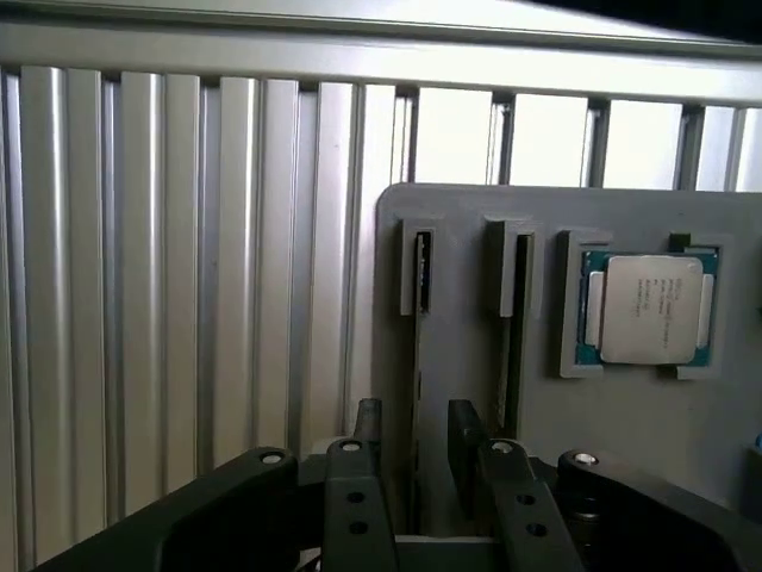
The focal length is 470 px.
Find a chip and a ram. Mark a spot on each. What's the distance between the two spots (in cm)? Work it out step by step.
Chip: at (650, 308), depth ≈ 17.9 cm
Ram: at (423, 277), depth ≈ 17.2 cm
Gap in the image plane ≈ 8.9 cm
Depth gap = 17.9 − 17.2 = 0.7 cm
Total distance = √(gap in the image plane² + depth gap²) = √(8.9² + 0.7²) = 8.9 cm
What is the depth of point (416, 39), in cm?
18.9
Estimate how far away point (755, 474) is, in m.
0.197
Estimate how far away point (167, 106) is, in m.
0.190
